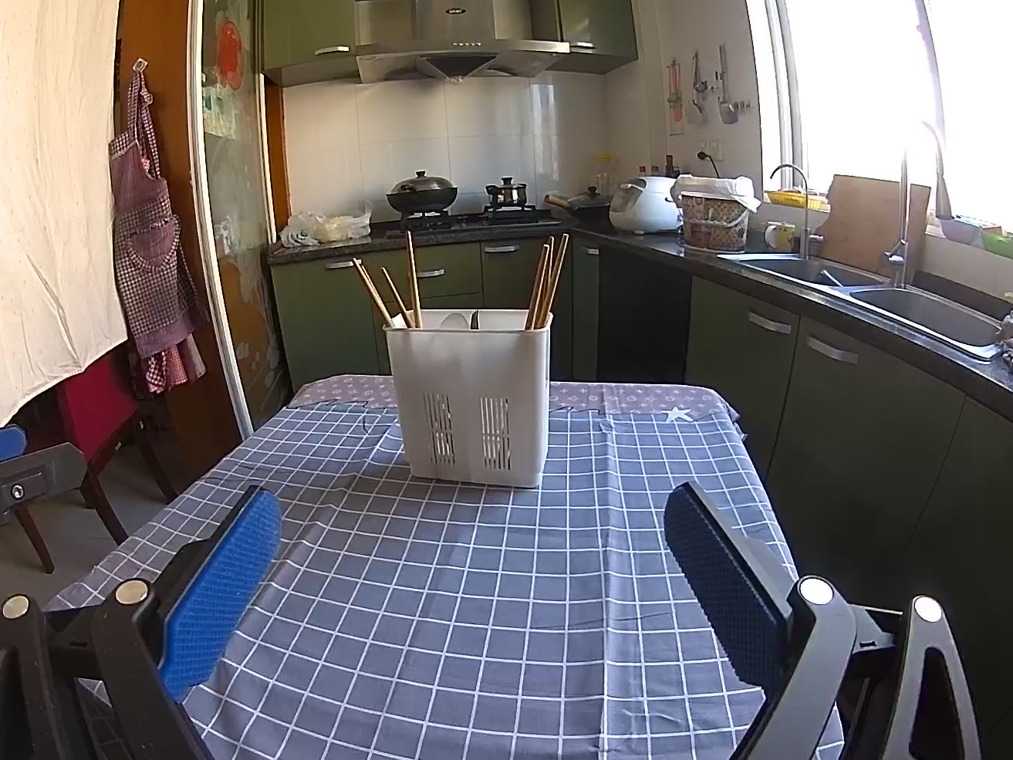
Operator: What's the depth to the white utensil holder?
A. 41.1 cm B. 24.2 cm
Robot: A
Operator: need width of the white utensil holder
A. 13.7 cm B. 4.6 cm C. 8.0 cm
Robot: A
